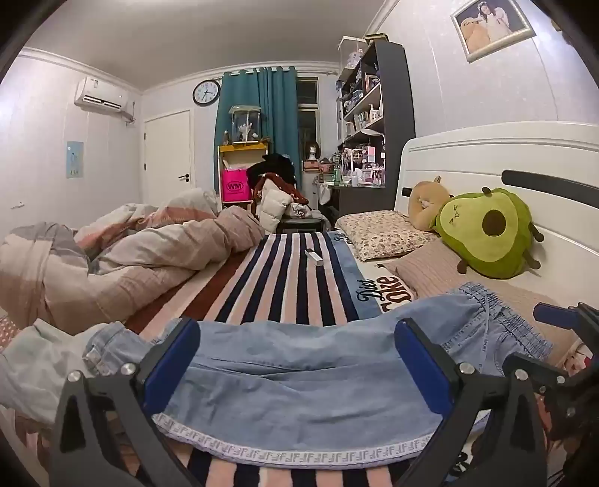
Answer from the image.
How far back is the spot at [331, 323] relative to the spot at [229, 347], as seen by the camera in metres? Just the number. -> 0.1
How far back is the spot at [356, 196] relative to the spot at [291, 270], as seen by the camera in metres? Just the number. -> 0.6
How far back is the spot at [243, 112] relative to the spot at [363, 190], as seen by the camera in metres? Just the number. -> 1.0
